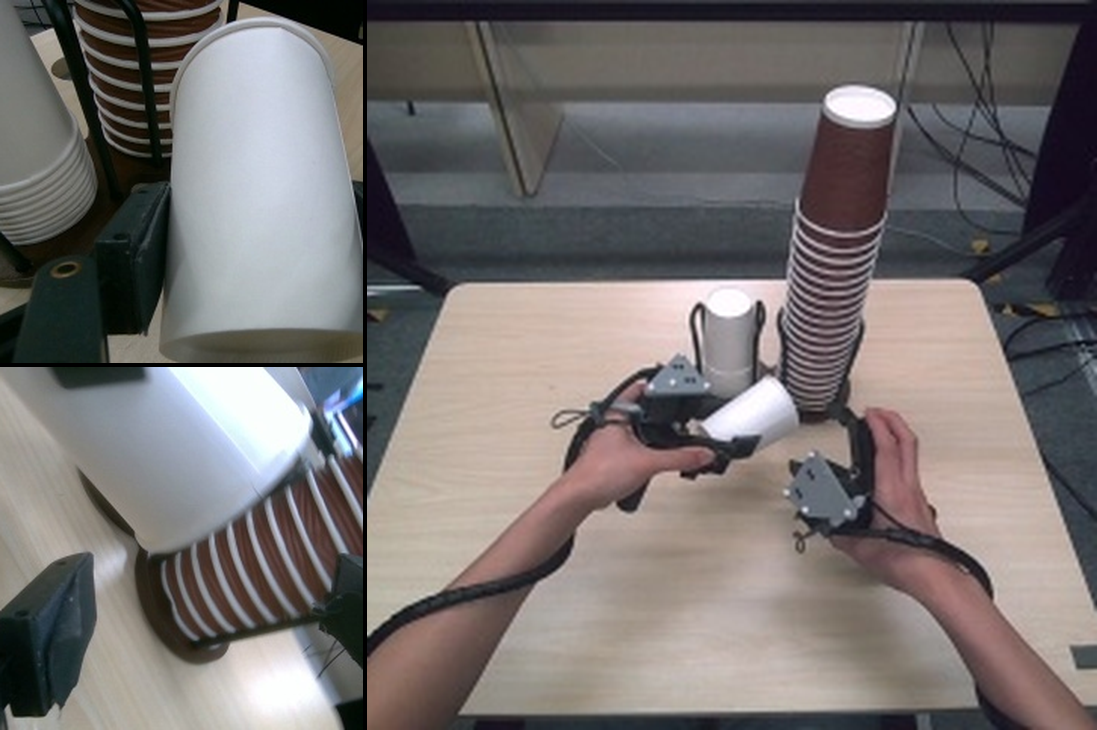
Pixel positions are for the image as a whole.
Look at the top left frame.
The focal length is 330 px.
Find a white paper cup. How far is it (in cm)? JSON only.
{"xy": [260, 168], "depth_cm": 7.3}
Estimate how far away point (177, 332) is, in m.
0.070
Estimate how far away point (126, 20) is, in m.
0.162
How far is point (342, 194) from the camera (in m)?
0.079
